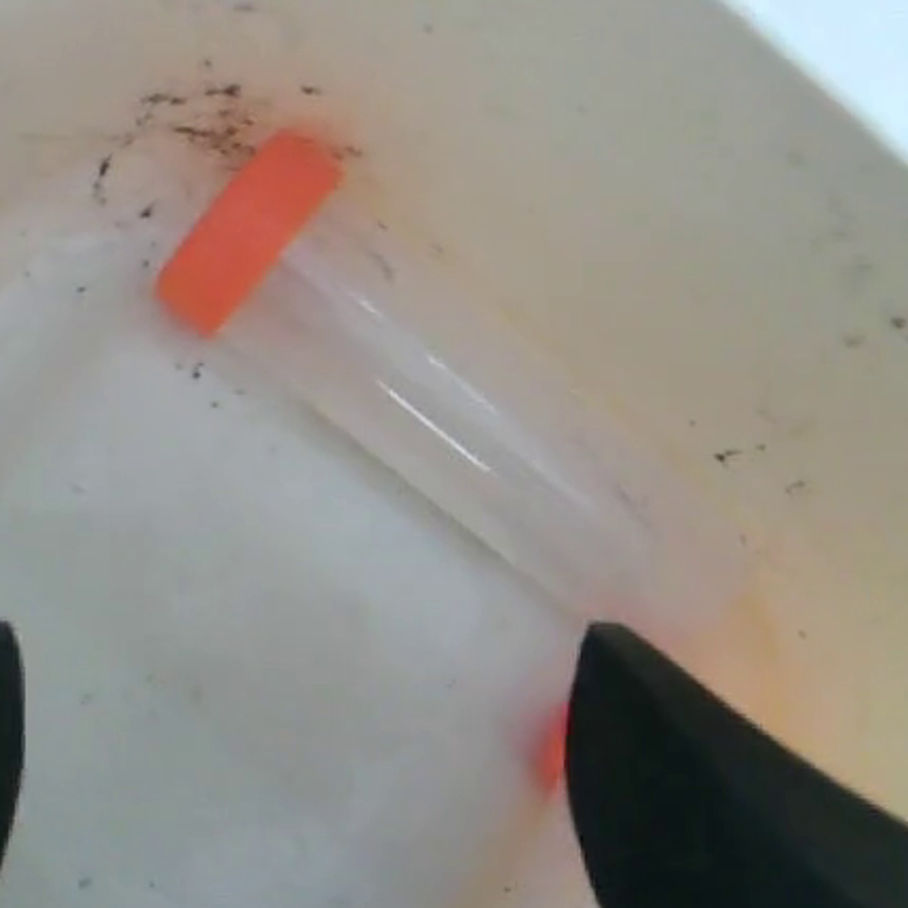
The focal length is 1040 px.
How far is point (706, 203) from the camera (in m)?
0.121
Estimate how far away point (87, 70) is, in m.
0.144
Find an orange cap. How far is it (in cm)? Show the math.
Location: (277, 191)
Opposite edges: (179, 315), (315, 143)
Size in the image = sqrt((315 - 179)**2 + (315 - 143)**2) = 219 px
True size ~ 3.5 cm
Depth = focal length * true size / size in the image = 1040 * 3.5 / 219 = 16.6 cm
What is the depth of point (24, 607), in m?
0.164
